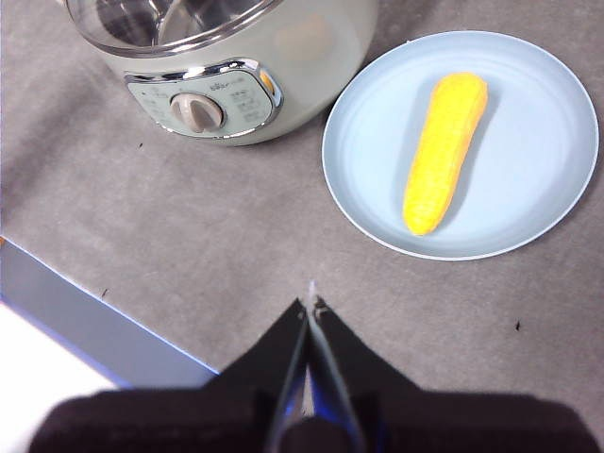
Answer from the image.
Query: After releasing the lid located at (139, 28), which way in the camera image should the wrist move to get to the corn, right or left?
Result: right
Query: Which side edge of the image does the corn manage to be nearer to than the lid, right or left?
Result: right
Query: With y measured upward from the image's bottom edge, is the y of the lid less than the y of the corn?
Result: no
